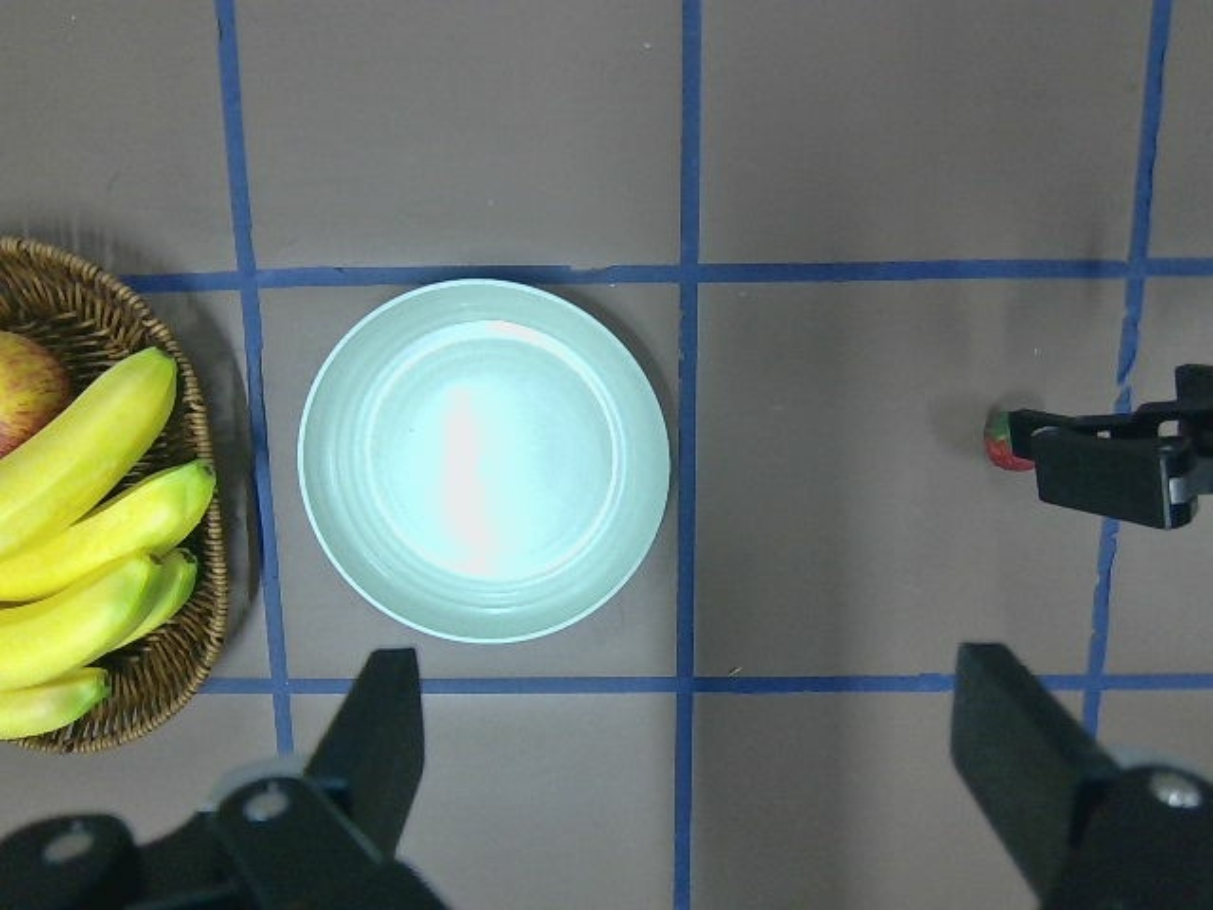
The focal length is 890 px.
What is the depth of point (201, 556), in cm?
47.7
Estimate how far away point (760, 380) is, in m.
0.488
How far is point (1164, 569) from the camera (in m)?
0.507
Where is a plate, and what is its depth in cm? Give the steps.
Pixel: (486, 444)
Edge pixels: (298, 461), (668, 461)
Size in pixels = 668 - 298 = 370 px
Actual size ≈ 19.8 cm
Distance = focal length * actual size / size in pixels = 890 * 19.8 / 370 = 47.6 cm
